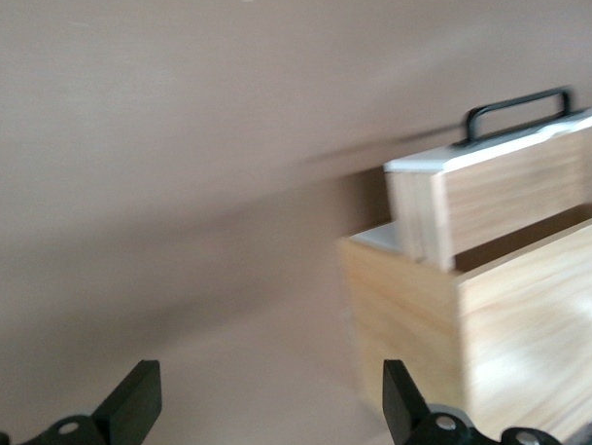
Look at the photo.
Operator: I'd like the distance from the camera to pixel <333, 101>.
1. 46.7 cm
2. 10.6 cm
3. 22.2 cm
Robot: 1
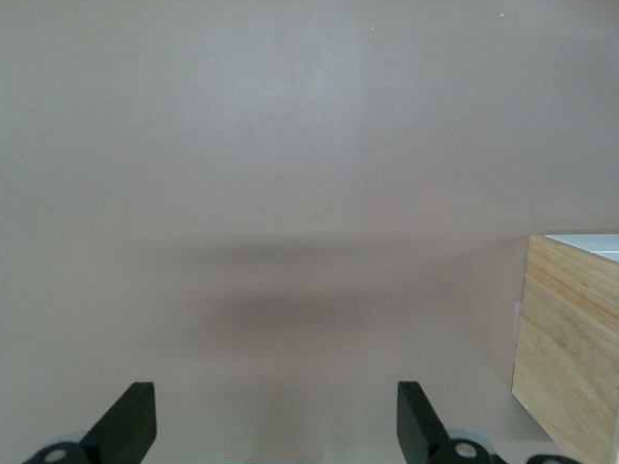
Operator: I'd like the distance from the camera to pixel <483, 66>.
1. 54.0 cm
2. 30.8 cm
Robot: 1
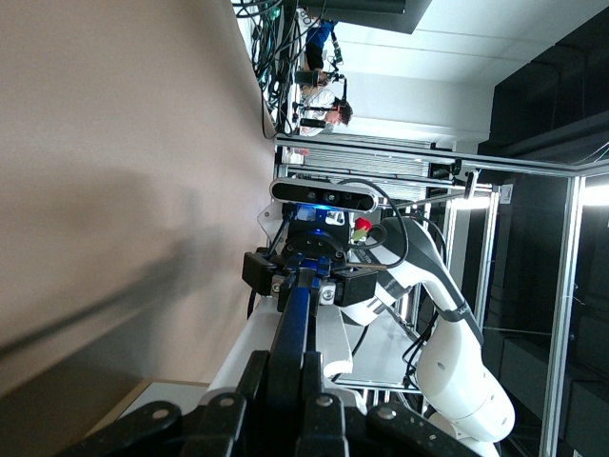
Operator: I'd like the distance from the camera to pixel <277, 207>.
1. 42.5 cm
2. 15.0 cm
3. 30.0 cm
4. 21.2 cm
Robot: 1
